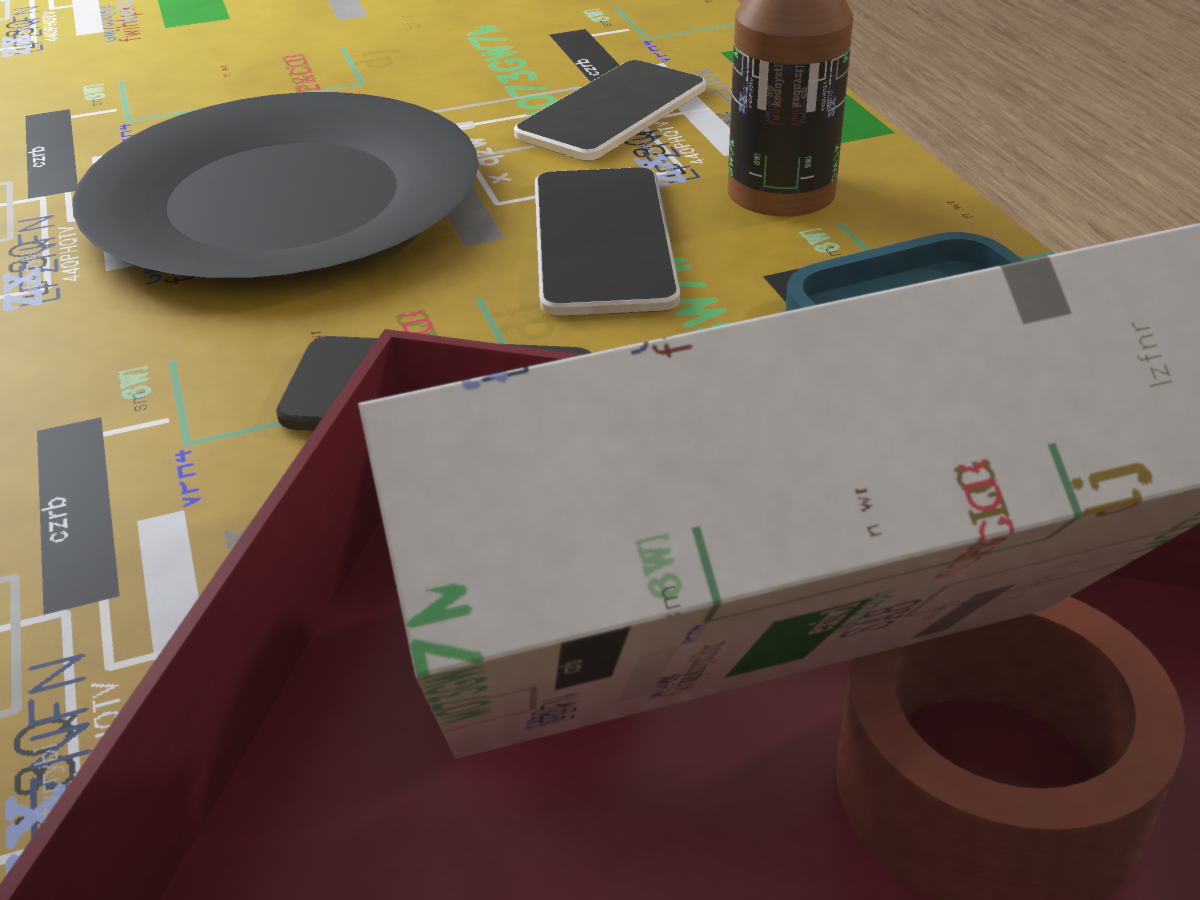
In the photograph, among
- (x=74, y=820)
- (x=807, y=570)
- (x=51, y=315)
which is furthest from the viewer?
(x=51, y=315)

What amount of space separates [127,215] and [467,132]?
229mm

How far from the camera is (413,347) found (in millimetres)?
555

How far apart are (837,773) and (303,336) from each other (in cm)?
37.5

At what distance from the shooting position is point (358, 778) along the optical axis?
1.524ft

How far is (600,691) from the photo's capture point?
36.0 centimetres

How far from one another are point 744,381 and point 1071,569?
0.437ft

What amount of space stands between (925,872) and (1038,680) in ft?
0.297

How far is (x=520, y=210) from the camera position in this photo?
793 mm

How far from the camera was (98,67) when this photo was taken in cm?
98.0

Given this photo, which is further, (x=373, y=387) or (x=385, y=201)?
(x=385, y=201)

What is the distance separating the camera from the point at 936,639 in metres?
0.461

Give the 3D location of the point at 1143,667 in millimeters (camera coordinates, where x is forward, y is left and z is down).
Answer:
(434, -179, 72)

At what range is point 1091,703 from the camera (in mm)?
453

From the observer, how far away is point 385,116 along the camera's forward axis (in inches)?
34.27

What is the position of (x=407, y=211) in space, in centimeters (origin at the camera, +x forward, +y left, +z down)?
(77.3, 11.3, -14.0)

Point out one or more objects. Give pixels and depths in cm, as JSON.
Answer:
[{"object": "phone", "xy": [603, 243], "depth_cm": 74.4}, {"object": "box", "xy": [788, 487], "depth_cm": 28.7}]

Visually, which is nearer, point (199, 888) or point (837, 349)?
point (837, 349)
